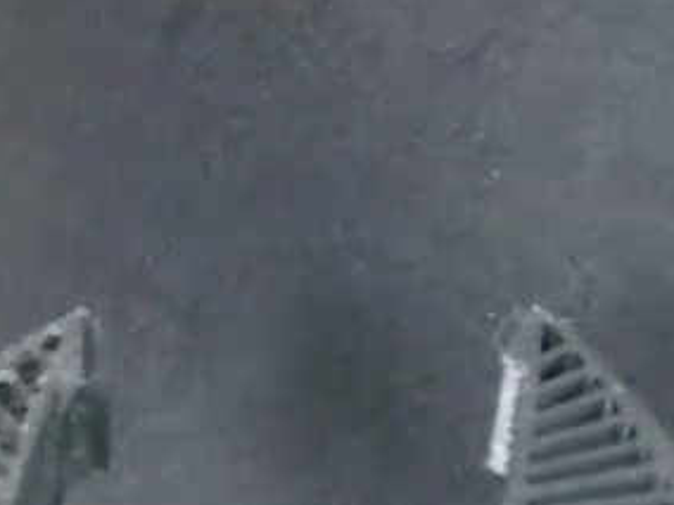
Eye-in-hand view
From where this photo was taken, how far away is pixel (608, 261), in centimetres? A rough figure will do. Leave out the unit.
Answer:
18
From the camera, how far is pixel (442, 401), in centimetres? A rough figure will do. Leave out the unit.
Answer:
17
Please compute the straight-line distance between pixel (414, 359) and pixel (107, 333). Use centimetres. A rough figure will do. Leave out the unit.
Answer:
5
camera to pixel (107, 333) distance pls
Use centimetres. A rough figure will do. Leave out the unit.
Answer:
17
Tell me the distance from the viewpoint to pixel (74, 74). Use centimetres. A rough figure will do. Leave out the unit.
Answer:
18
